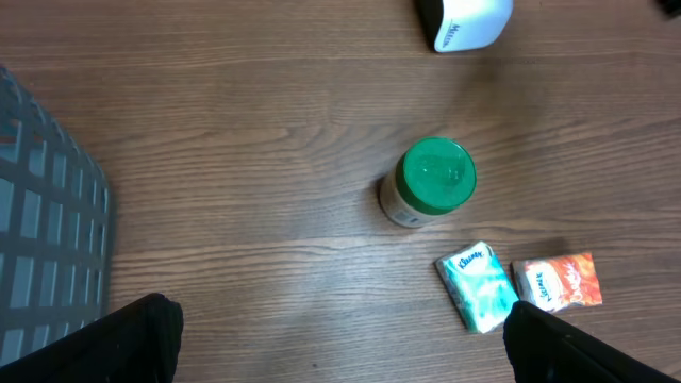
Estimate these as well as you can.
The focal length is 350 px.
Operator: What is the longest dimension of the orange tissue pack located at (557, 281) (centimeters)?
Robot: about 7.8 centimeters
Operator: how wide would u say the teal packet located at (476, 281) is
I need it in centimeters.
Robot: about 5.6 centimeters
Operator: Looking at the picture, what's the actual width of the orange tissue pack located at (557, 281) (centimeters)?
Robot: about 4.9 centimeters
